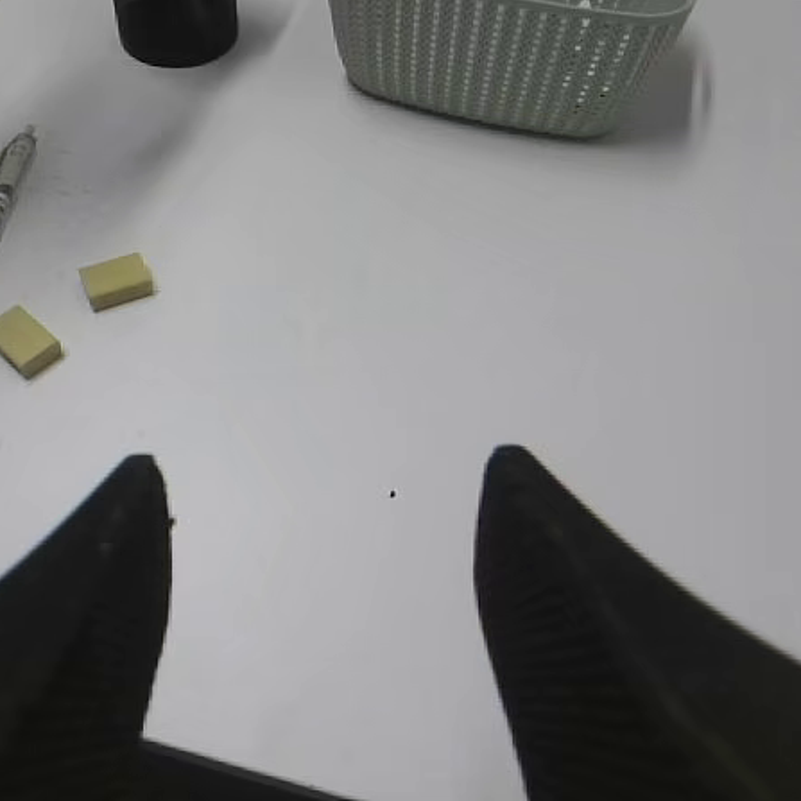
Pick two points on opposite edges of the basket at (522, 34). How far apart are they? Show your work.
Real size ≈ 18.2 cm
Edge pixels: (335, 39), (674, 39)
Apparent size = 674 - 335 = 339 px
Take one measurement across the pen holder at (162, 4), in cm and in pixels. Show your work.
Real size ≈ 7.1 cm
Edge pixels: (115, 4), (235, 4)
Apparent size = 235 - 115 = 120 px
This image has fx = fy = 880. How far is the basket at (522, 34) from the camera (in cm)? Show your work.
Depth = focal length · real size / apparent size = 880 · 18.2 / 339 = 47.2 cm
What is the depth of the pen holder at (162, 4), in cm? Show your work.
Depth = focal length · real size / apparent size = 880 · 7.1 / 120 = 52.1 cm
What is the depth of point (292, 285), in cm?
43.3
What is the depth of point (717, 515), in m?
0.361
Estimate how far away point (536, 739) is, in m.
0.098
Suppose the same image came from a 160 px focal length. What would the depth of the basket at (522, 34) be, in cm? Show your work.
Depth = focal length · real size / apparent size = 160 · 18.2 / 339 = 8.6 cm
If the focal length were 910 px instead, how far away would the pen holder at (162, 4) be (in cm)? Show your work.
Depth = focal length · real size / apparent size = 910 · 7.1 / 120 = 53.8 cm
